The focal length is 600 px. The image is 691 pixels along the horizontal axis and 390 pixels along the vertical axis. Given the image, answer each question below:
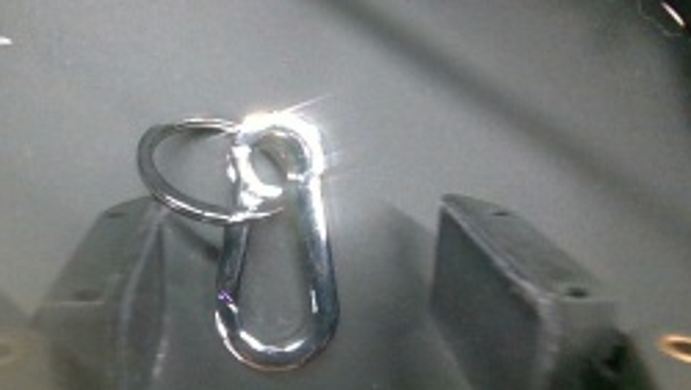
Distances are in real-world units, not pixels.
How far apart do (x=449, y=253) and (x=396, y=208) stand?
0.03 metres

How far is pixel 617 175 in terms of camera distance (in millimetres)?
130

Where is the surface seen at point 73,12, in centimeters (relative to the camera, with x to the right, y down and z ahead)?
(-5.6, -3.8, 11.8)

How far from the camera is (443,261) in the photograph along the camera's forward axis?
97mm

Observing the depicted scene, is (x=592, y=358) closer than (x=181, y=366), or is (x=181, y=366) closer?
(x=592, y=358)

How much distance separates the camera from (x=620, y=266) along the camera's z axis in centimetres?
12.8

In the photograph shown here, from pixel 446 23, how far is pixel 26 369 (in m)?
0.10

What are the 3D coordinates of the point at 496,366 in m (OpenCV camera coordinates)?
(0.020, 0.023, 0.084)

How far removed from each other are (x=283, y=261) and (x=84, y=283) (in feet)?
0.17

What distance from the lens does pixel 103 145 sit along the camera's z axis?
0.12 m

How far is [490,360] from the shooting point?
0.279 ft

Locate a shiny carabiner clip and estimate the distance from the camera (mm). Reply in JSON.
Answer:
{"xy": [280, 277], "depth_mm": 118}

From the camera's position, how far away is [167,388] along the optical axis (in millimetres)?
112

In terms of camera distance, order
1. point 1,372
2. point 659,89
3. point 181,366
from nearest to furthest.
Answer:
point 1,372 < point 181,366 < point 659,89

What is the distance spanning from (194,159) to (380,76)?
0.04m

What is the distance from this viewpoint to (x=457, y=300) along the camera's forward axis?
0.09m

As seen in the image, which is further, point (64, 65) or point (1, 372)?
point (64, 65)

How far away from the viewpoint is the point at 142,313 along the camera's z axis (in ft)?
0.26
